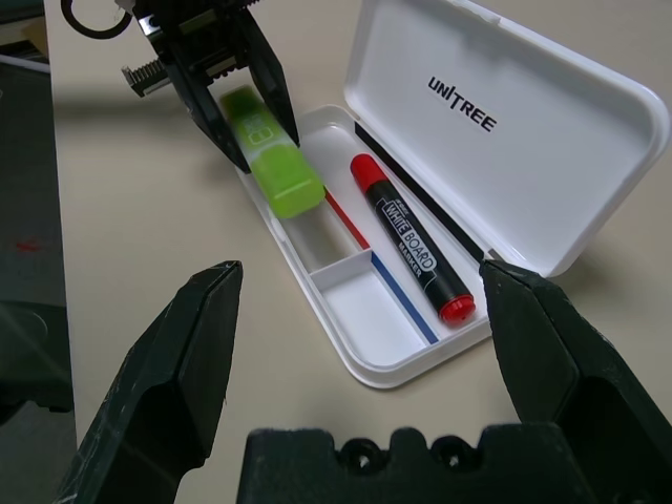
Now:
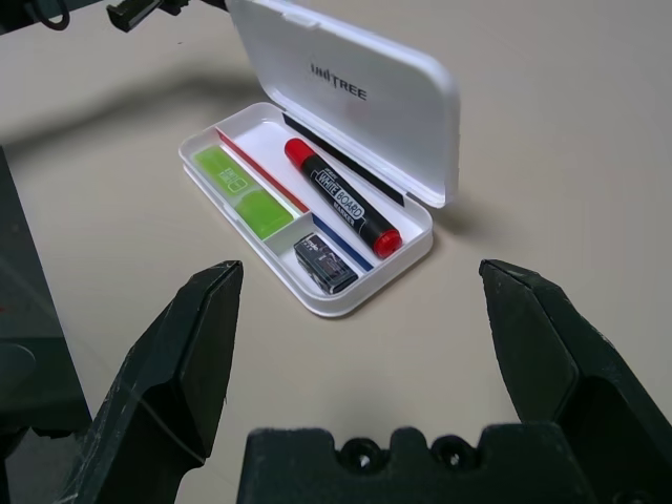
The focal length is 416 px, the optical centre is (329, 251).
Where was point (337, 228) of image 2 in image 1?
[400, 277]
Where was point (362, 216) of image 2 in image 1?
[433, 270]
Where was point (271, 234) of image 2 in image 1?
[321, 268]
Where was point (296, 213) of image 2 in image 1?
[355, 248]
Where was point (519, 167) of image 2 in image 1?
[628, 241]
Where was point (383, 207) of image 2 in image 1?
[460, 263]
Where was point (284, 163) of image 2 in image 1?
[347, 181]
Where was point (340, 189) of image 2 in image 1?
[411, 229]
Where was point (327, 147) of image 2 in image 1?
[402, 174]
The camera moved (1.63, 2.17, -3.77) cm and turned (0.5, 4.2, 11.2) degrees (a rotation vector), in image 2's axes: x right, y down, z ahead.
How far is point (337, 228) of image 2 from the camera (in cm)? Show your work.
Match in image 1: (400, 277)
Lens distortion: small
With the camera's turn undone = (400, 277) rotated by (-0.5, -4.2, -11.2) degrees = (373, 269)
Parallax in y = 269 - 228 = 41 px
Pixels from centre = 269 - 251 = 18 px
Depth = (focal length × move down - pixels from centre × move ahead) / parallax = (416 × 2.17 - 18 × (-3.77)) / 41 = (902.72 - (-67.86)) / 41 = 970.58 / 41 = 23.7 cm
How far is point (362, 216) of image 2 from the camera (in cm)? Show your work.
Match in image 1: (433, 270)
Lens distortion: small
With the camera's turn undone = (433, 270) rotated by (-0.5, -4.2, -11.2) degrees = (403, 256)
Parallax in x = 403 - 362 = 41 px
Pixels from centre = 403 - 329 = 74 px
Depth = (focal length × move right - pixels from centre × move ahead) / parallax = (416 × 1.63 - 74 × (-3.77)) / 41 = (678.08 - (-278.98)) / 41 = 957.06 / 41 = 23.3 cm
